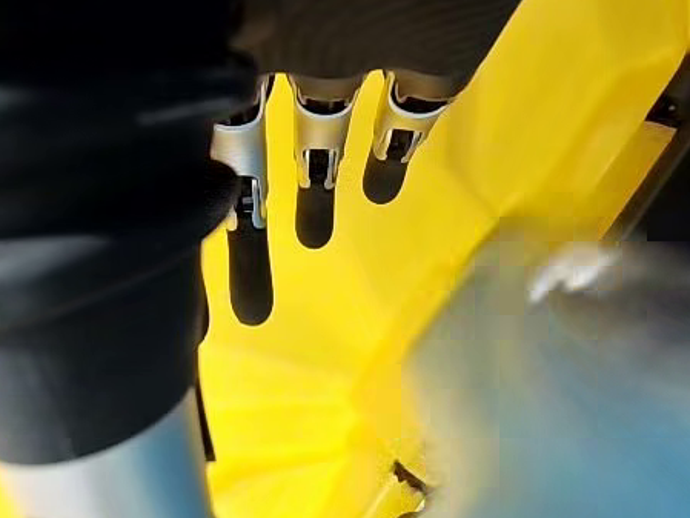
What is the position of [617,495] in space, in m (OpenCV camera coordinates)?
(0.088, 0.077, 0.167)

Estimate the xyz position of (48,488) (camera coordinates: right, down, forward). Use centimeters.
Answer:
(-4.3, 3.3, 6.4)

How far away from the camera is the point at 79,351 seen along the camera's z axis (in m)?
0.06

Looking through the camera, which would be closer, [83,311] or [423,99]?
[83,311]

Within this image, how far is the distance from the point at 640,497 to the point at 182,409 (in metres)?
0.16

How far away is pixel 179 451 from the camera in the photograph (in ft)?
0.23

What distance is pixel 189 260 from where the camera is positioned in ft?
0.20

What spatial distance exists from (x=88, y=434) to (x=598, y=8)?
26.7 cm

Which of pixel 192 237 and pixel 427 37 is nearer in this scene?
pixel 192 237

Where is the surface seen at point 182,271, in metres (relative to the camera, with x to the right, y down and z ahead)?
(-0.022, 0.002, 0.060)

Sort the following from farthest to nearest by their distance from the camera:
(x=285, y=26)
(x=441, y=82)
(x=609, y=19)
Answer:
(x=609, y=19) > (x=441, y=82) > (x=285, y=26)

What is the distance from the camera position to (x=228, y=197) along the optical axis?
61mm

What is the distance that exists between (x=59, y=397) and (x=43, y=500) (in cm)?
2.1

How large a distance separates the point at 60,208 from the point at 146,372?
1.00 inches

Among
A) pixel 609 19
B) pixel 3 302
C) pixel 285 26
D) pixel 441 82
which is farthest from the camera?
pixel 609 19

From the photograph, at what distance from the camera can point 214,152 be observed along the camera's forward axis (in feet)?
0.38

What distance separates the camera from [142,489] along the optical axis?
2.69 inches

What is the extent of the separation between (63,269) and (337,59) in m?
0.06

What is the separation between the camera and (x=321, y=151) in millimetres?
142

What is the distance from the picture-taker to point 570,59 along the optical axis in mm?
231

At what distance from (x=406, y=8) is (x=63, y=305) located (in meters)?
0.06

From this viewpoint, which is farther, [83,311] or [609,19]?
[609,19]

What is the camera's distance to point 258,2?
5.9cm
